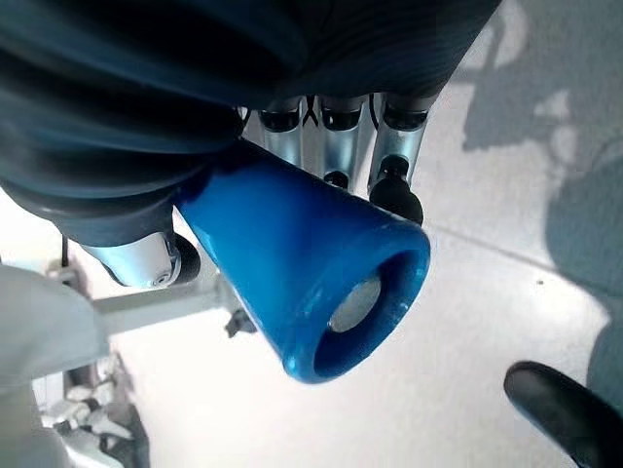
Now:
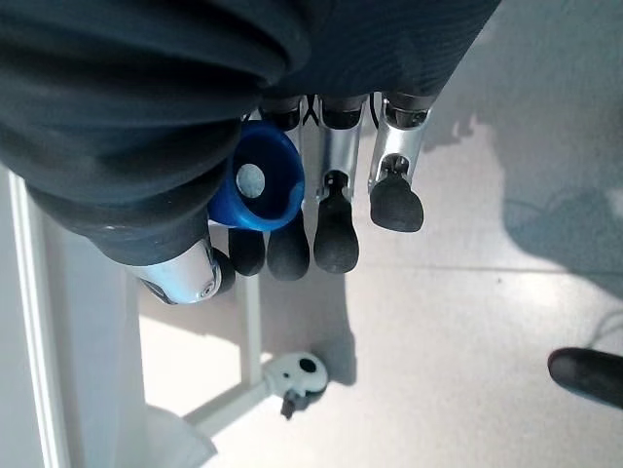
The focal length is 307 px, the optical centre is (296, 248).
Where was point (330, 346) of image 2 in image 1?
hidden
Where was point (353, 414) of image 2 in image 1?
hidden
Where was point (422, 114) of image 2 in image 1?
on the gripper
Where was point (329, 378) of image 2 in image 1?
hidden
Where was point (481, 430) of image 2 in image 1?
[428, 427]
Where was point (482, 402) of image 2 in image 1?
[444, 402]
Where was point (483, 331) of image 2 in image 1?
[485, 332]
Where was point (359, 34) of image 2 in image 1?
on the gripper
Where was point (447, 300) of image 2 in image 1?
[459, 281]
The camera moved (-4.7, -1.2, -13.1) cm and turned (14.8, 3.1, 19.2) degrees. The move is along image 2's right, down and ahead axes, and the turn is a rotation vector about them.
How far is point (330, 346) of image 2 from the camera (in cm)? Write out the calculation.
In image 1: hidden, so can't triangulate
Estimated depth ≈ 70.8 cm
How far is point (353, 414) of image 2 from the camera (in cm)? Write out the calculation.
In image 1: hidden, so can't triangulate
Estimated depth ≈ 68.6 cm
